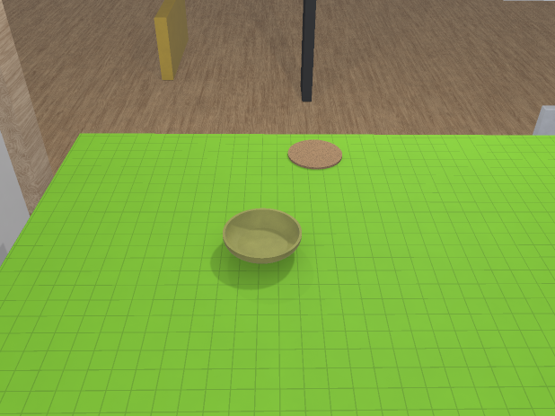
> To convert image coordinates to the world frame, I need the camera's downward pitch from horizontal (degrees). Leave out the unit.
36
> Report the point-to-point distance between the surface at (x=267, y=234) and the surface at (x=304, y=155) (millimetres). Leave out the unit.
237
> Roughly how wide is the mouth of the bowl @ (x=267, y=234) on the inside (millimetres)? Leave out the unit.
104
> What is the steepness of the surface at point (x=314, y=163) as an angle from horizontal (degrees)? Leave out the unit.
2
